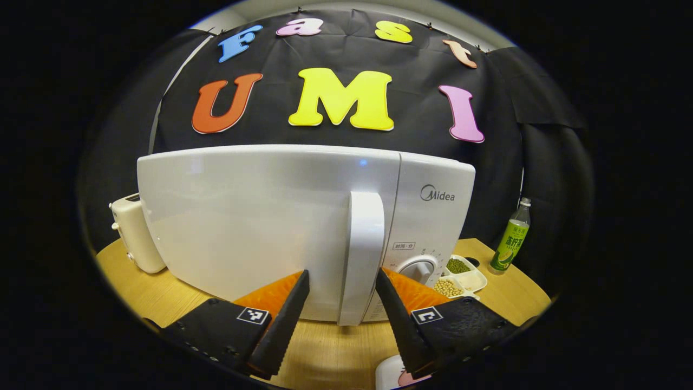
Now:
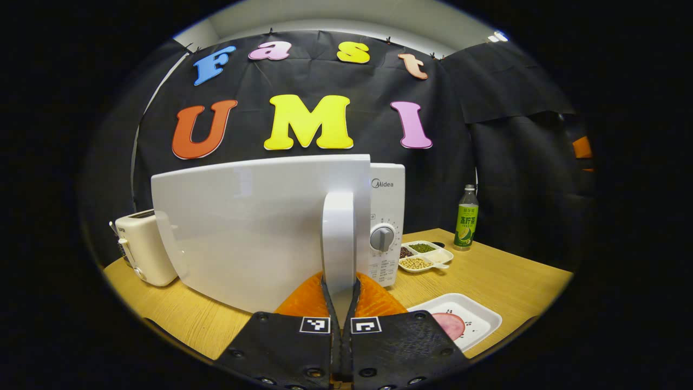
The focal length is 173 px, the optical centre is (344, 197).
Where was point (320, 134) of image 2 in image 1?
[355, 111]
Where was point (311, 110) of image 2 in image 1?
[345, 85]
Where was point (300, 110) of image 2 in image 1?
[333, 84]
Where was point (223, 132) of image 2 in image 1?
[245, 105]
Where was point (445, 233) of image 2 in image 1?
[482, 246]
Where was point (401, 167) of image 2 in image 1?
[470, 169]
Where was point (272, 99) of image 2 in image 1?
[301, 72]
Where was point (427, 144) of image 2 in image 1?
[479, 138]
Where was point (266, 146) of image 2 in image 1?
[291, 121]
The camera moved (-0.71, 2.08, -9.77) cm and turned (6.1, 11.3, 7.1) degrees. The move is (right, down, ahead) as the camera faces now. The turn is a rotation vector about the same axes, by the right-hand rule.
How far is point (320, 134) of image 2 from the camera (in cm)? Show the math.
Same point in image 1: (355, 111)
Lens distortion: too large to triangulate
Depth by eye: about 61.6 cm
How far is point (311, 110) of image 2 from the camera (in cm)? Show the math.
Same point in image 1: (345, 85)
Lens distortion: too large to triangulate
Depth by eye: about 60.5 cm
